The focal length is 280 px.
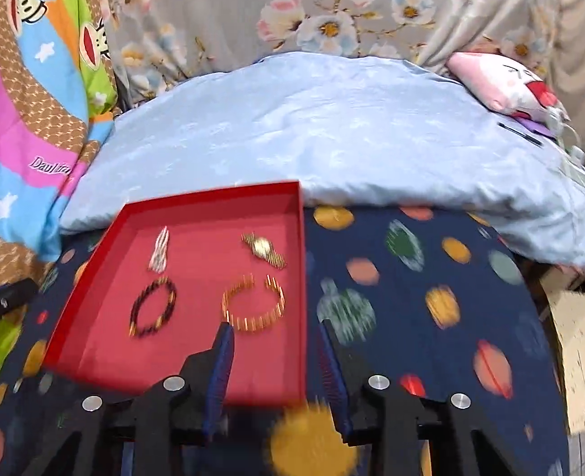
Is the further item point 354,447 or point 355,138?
point 355,138

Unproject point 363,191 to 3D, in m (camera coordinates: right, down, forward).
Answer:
(0.088, -0.058, 0.337)

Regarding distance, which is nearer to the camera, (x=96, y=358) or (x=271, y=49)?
(x=96, y=358)

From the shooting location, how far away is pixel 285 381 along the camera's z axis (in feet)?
0.656

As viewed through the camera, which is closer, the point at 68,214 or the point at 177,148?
the point at 68,214

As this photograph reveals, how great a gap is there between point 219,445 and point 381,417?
0.165 m

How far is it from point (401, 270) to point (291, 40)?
95.8 centimetres

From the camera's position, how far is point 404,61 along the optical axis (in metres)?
0.852

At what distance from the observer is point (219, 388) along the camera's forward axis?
7.8cm

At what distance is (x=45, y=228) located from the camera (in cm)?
33.2

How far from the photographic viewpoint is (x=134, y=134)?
1.958 ft

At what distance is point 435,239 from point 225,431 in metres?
0.295

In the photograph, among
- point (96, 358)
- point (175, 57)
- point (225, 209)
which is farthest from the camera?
point (175, 57)

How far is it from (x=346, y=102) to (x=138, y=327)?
60.7 cm

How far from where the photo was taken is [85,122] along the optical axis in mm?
522

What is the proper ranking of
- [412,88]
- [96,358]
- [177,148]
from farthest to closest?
[412,88] > [177,148] > [96,358]

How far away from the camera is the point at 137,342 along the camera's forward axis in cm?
23.1

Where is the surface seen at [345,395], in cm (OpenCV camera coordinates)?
(1.6, 4.5, 7.1)

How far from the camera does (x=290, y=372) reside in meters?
0.206

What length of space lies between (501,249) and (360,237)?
19.4 centimetres

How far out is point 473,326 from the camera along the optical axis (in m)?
0.217

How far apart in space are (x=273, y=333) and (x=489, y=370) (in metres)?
0.203

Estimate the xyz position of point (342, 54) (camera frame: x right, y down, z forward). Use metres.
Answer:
(0.198, -0.694, 0.880)
